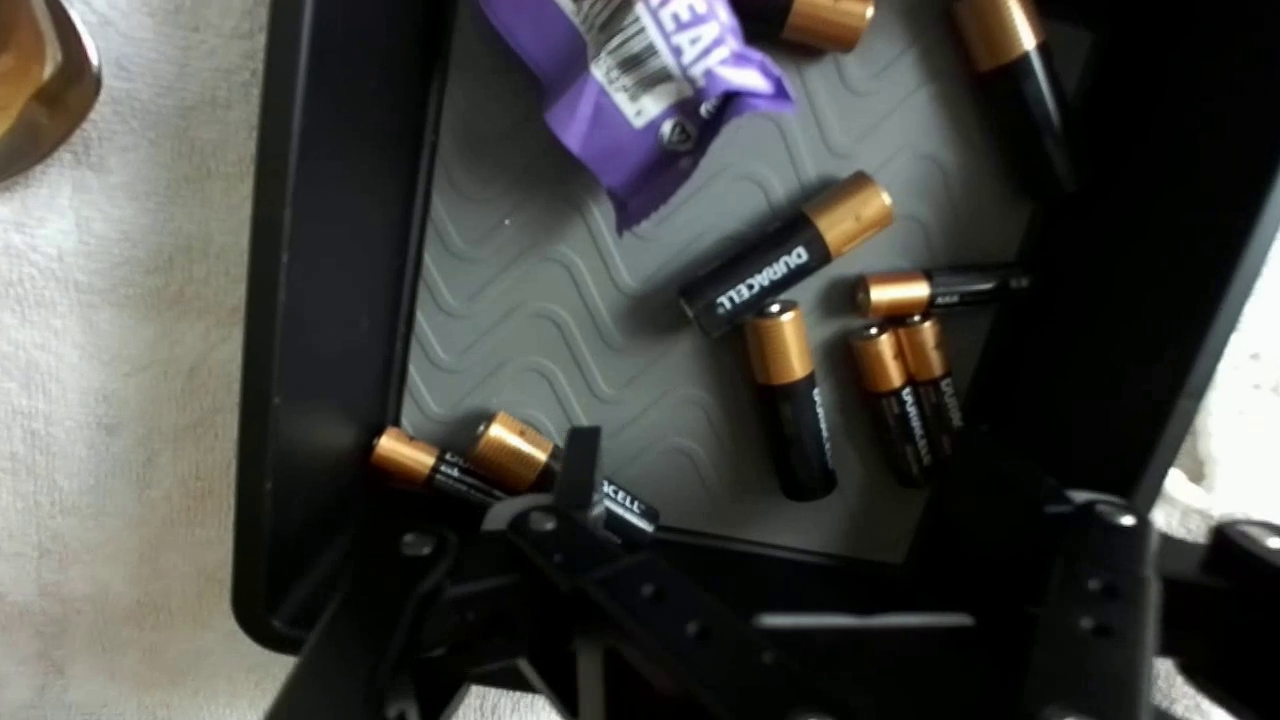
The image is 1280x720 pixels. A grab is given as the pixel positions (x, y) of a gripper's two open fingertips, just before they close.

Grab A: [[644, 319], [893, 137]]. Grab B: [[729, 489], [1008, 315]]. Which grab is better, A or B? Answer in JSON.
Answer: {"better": "A", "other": "blocked"}

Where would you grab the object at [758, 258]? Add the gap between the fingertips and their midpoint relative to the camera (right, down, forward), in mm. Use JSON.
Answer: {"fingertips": [[631, 309], [928, 200]], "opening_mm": 71, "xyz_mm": [31, -25, 168]}

